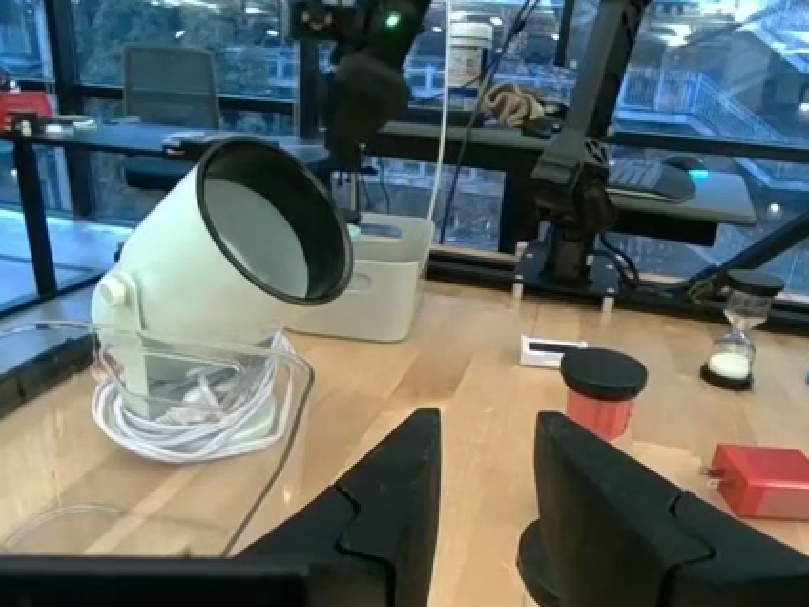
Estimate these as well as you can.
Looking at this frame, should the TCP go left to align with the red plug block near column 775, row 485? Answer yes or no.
No
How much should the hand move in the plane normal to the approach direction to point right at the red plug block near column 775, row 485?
Right 200 mm, down 161 mm
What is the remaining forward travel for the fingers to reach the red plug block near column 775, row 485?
222 mm
